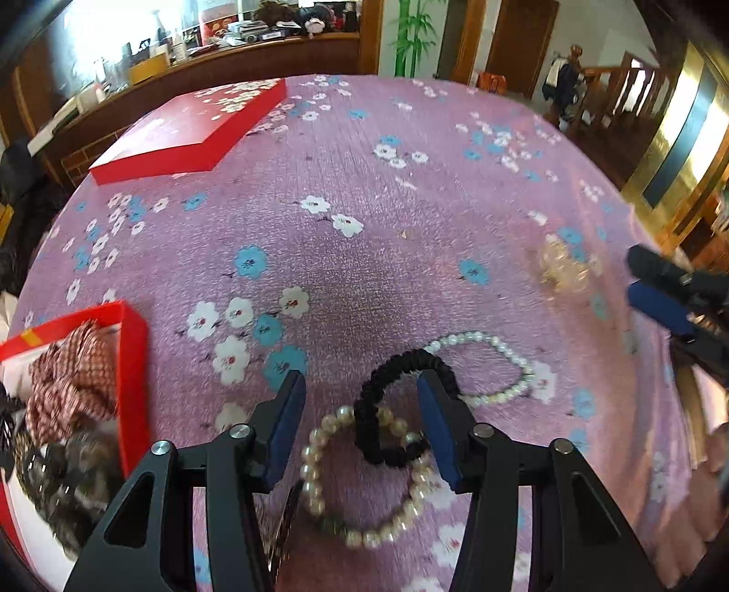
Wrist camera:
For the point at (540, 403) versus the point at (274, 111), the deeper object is the point at (274, 111).
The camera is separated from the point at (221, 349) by 14.7 cm.
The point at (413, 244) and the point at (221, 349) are 14.5 cm apart.
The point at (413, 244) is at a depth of 19.4 cm.
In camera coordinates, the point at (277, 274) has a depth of 17.6 cm.
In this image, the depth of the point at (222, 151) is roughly 24.7 cm.
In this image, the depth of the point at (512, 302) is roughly 17.5 cm.
